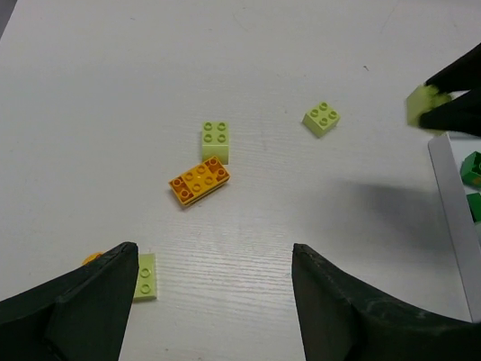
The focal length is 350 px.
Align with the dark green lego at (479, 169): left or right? Looks like right.
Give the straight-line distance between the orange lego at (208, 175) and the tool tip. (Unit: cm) 25.4 centimeters.
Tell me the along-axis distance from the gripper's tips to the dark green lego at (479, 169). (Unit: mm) 220 millimeters from the fingertips.
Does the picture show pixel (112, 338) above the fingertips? No.
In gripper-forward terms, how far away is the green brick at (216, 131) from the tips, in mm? 256 millimeters or so.
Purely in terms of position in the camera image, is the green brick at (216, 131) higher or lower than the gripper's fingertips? The green brick at (216, 131) is higher in the camera image.
